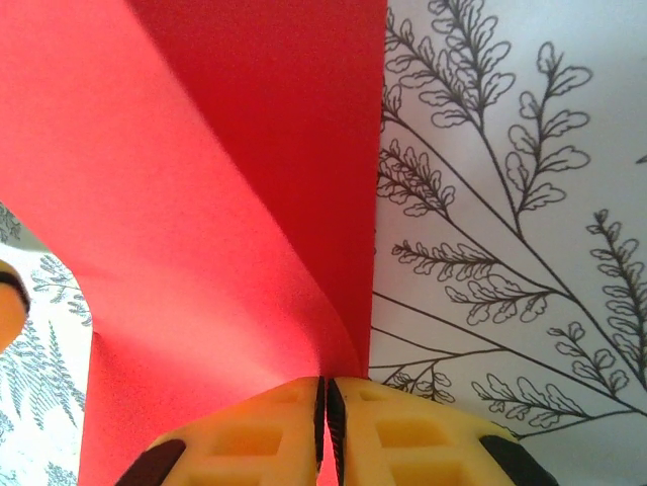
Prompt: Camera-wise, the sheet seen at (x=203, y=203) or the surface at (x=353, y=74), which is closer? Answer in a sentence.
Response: Comparing how far the sheet seen at (x=203, y=203) and the surface at (x=353, y=74) are from the camera, the nearer is the surface at (x=353, y=74).

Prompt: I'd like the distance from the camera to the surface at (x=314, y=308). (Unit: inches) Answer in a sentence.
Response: The estimated depth of the surface at (x=314, y=308) from the camera is 3.3 inches.

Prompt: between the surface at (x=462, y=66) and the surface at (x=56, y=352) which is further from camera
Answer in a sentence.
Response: When the surface at (x=462, y=66) and the surface at (x=56, y=352) are compared by camera distance, the farther is the surface at (x=56, y=352).

